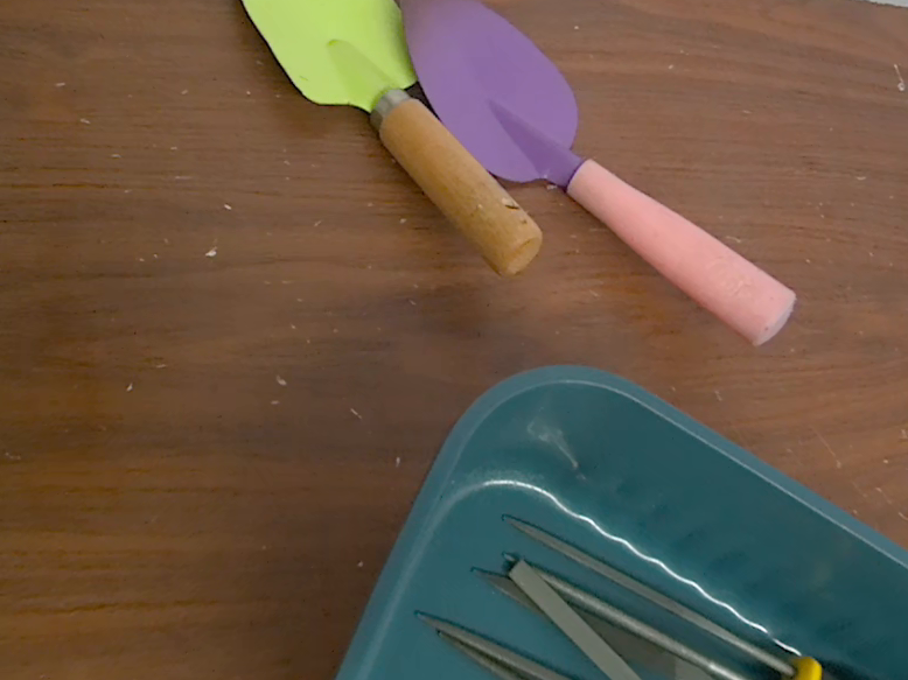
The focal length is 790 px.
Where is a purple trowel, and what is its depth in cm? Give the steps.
Location: (504, 99)
Edge pixels: (400, 0), (756, 343)
Span in pixels = sqrt((756 - 400)**2 + (343 - 0)**2) = 494 px
True span ~ 20.6 cm
Depth = focal length * true span / span in pixels = 790 * 20.6 / 494 = 32.9 cm
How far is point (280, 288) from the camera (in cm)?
29.4
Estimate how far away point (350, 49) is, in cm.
34.3
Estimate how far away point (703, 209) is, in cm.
37.7
